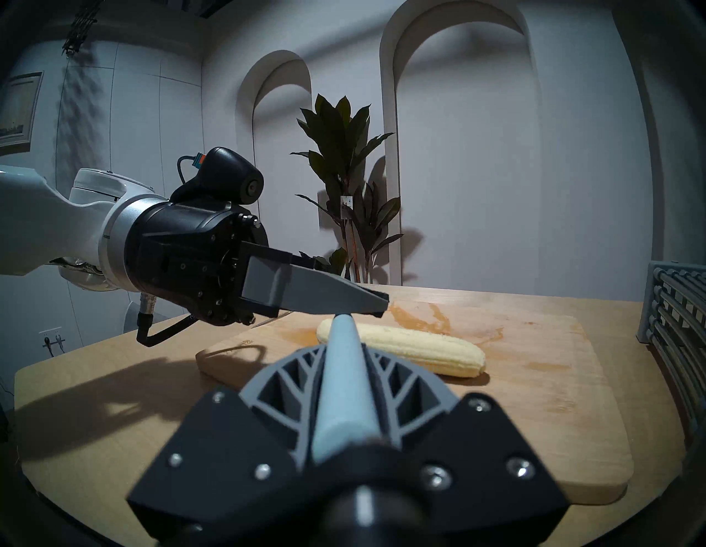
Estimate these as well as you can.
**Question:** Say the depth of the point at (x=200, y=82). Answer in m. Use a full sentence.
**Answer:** The distance between the camera and the point at (x=200, y=82) comes out to 2.14 m.

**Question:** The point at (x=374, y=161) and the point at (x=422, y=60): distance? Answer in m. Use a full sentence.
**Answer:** The direct distance between the point at (x=374, y=161) and the point at (x=422, y=60) works out to 0.70 m.

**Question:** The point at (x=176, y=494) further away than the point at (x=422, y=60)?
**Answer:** no

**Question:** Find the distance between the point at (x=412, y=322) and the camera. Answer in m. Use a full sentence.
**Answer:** The point at (x=412, y=322) appears at a camera distance of 0.32 m.

